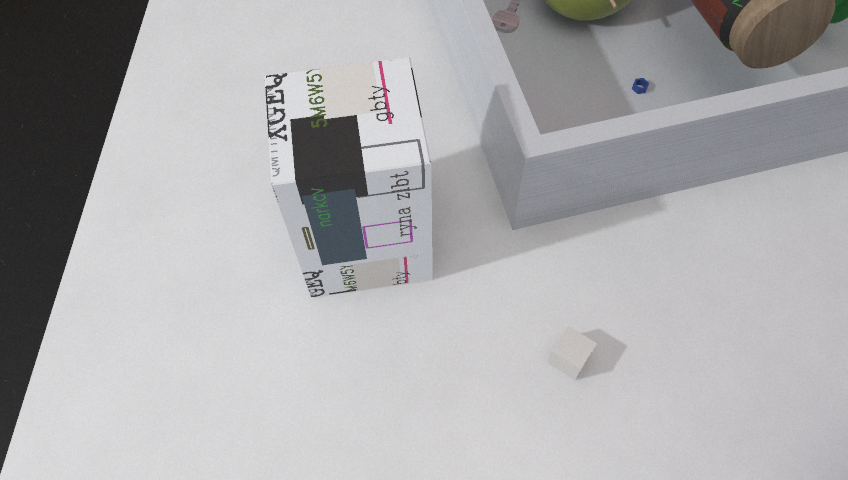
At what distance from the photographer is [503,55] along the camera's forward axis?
0.419 meters

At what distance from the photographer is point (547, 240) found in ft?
1.456

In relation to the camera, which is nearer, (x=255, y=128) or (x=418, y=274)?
(x=418, y=274)

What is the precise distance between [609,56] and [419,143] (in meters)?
0.240

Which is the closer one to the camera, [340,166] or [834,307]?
[340,166]

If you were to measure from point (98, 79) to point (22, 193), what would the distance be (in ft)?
0.894

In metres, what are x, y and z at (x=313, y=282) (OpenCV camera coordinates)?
(-0.062, 0.024, 0.410)

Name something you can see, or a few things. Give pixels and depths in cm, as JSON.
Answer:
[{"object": "key", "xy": [507, 18], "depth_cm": 52.8}]

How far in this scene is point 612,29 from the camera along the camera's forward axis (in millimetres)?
526

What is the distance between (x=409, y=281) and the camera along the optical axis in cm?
42.8

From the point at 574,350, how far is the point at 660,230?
0.108 metres

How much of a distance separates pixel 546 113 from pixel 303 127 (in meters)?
0.207

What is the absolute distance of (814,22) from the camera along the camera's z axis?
0.414 m

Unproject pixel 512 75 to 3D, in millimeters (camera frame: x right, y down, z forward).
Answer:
(50, -93, 411)

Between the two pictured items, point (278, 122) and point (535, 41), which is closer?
point (278, 122)

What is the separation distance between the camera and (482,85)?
1.437 ft

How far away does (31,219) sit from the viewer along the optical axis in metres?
1.246

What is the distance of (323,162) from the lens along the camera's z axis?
1.079 feet
